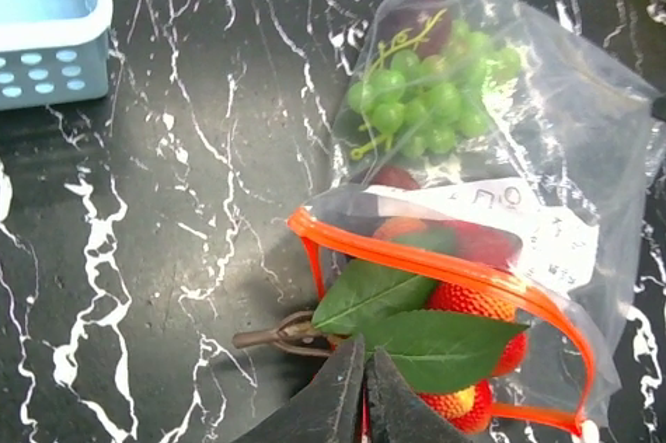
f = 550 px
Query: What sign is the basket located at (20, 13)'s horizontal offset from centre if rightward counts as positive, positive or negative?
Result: negative
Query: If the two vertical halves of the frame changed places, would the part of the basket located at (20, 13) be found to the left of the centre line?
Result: no
